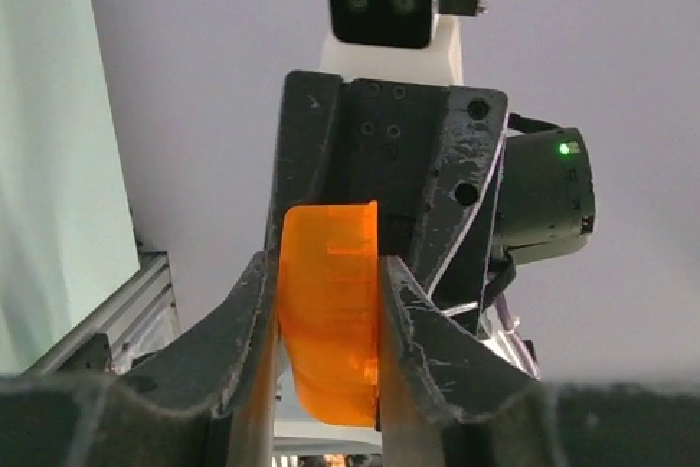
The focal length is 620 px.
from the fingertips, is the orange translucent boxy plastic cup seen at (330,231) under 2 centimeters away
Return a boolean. True
